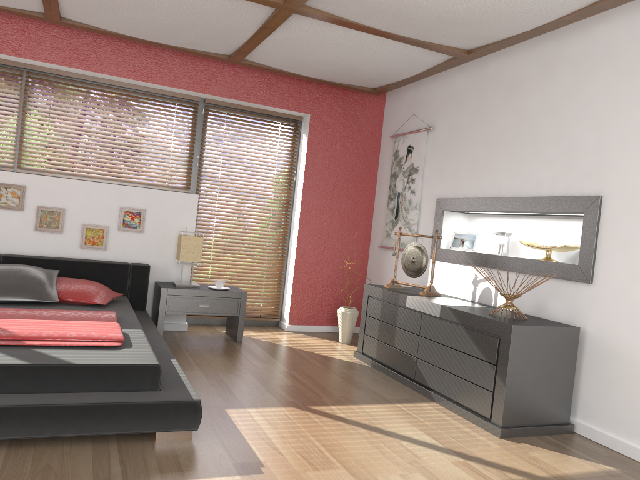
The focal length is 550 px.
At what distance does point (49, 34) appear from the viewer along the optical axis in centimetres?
441

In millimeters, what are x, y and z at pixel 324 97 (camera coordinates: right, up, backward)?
(45, 1379, -5377)

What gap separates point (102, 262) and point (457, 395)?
9.42 ft

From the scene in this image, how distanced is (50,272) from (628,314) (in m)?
3.70

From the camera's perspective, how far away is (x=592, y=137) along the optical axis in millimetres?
3281

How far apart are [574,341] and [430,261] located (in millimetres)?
1655

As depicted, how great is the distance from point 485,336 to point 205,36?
2881 millimetres

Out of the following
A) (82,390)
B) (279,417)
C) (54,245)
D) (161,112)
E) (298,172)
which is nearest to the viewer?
(82,390)

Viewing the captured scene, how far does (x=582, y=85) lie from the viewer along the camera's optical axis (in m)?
3.38

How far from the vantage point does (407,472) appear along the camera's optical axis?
240cm

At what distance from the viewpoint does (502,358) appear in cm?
302

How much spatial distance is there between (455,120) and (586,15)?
1.50 meters

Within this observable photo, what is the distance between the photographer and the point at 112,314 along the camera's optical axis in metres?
3.42

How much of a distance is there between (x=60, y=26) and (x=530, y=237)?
4.00m

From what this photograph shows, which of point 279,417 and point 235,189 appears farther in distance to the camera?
point 235,189

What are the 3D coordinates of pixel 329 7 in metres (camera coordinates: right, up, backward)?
(0.06, 1.44, -3.43)

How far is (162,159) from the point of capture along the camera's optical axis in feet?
16.6

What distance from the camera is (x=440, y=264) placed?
14.9 feet

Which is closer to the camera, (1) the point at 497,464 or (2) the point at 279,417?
(1) the point at 497,464

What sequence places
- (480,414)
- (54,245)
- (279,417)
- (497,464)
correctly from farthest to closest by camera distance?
(54,245), (480,414), (279,417), (497,464)

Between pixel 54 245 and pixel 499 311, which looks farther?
pixel 54 245

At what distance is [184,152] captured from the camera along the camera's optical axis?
5062 millimetres

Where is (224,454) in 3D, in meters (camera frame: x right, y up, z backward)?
(-0.41, -0.92, -2.38)
